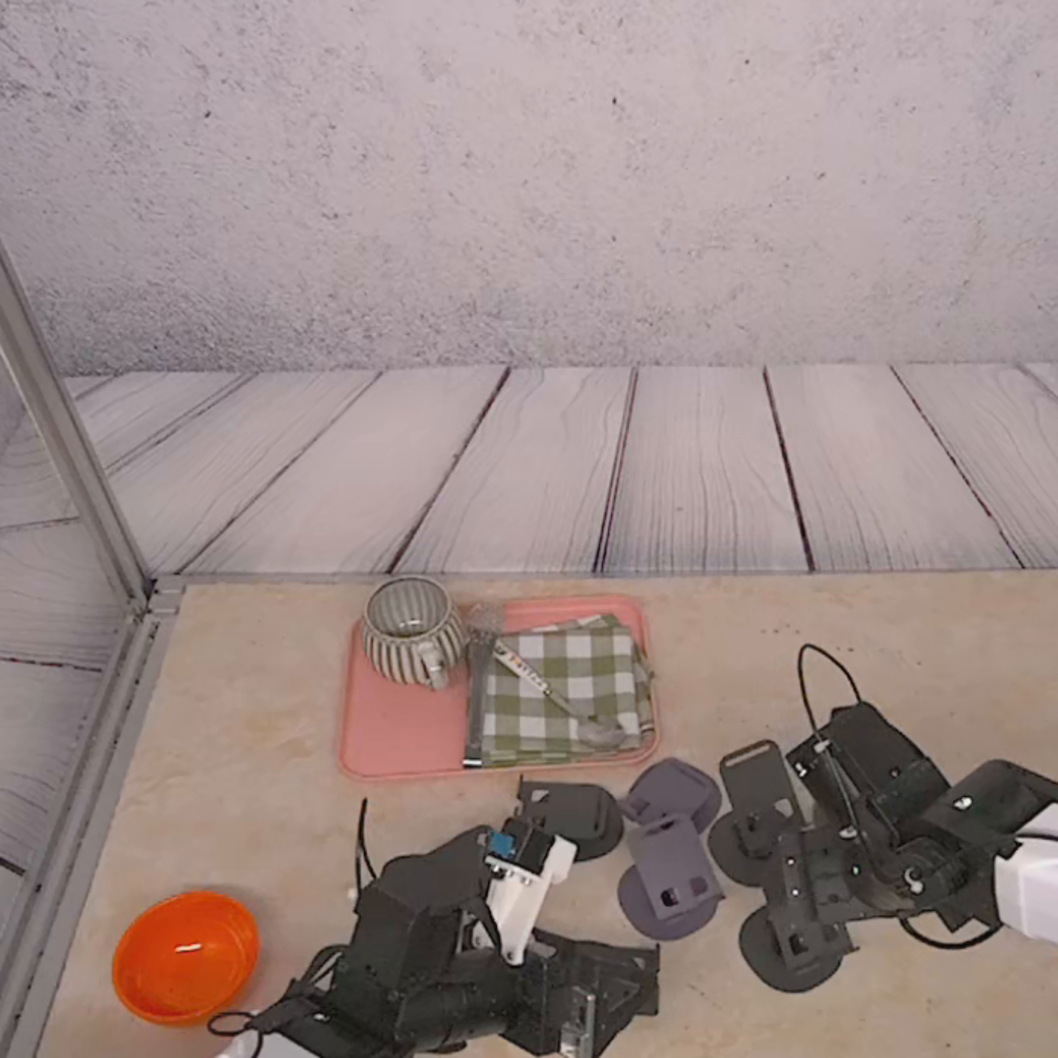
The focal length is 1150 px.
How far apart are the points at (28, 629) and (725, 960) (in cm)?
70.5
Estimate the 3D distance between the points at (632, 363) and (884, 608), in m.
0.380
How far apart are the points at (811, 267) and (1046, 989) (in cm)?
64.4
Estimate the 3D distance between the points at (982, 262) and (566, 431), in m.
0.414
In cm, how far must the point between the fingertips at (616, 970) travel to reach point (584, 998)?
10.3
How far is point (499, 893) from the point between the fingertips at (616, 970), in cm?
12.3
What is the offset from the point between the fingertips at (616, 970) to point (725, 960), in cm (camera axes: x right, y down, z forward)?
9.1, 2.2, 11.5
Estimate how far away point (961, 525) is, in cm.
122.5
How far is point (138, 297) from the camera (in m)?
1.026
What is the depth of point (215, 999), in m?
0.889
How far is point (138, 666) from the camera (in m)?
1.195
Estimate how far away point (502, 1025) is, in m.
0.751
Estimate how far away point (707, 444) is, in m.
1.153
